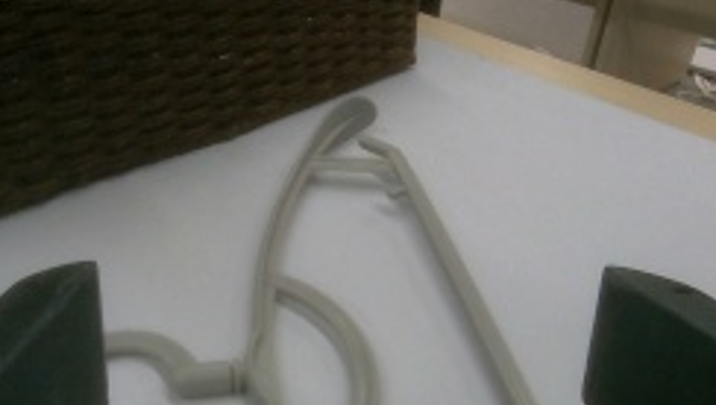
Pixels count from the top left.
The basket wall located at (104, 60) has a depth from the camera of 34.2 centimeters.
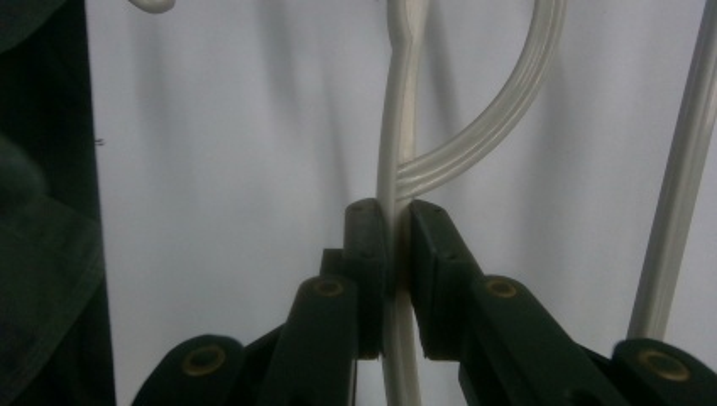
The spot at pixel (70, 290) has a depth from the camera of 21.2 centimeters.
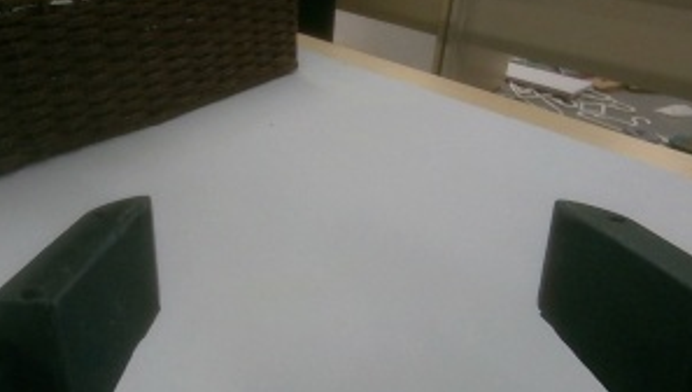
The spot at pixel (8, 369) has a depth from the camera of 6.3 centimeters.
